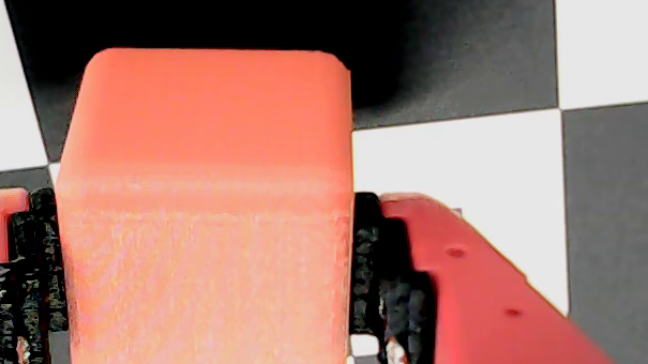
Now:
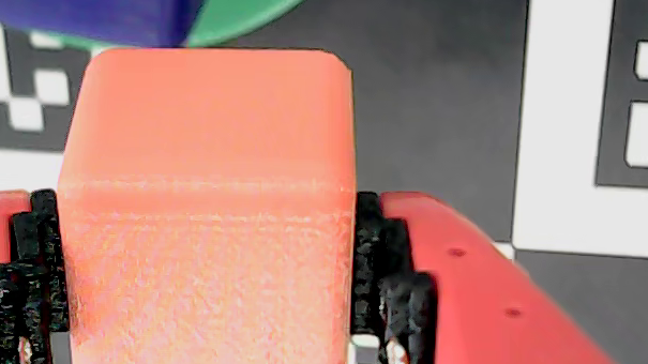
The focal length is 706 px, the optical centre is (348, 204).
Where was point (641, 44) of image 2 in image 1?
out of view
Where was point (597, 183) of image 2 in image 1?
out of view
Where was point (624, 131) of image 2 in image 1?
out of view
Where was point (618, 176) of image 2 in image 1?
out of view
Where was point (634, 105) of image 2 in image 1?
out of view
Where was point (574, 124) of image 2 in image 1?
out of view
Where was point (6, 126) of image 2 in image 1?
out of view
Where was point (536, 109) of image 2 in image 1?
out of view
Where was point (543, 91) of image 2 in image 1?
out of view
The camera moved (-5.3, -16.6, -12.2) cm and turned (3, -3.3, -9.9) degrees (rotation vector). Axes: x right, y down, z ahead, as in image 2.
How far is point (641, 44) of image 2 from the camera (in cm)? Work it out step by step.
In image 1: out of view, so can't triangulate
Estimated depth ≈ 11.0 cm
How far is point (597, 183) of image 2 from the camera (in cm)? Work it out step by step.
In image 1: out of view, so can't triangulate
Estimated depth ≈ 11.9 cm
